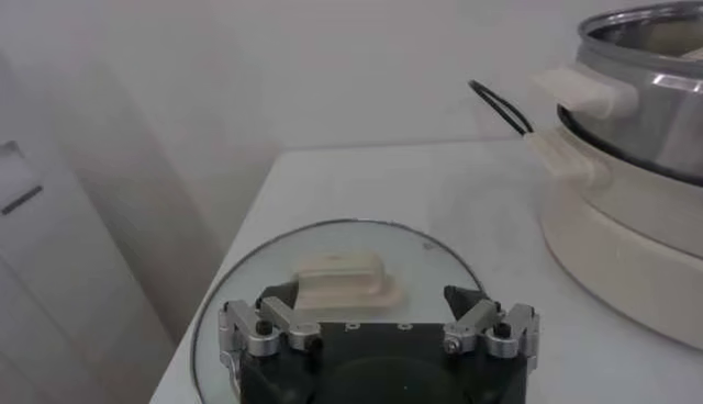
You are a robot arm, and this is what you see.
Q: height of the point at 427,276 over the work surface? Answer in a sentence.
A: Its height is 0 millimetres.
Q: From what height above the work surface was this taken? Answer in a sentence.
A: It's 290 millimetres up.
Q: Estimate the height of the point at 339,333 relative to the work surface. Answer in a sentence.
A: It's 173 millimetres up.
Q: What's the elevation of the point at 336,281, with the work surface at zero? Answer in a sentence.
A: It's 42 millimetres up.
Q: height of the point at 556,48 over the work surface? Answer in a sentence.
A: Its height is 152 millimetres.
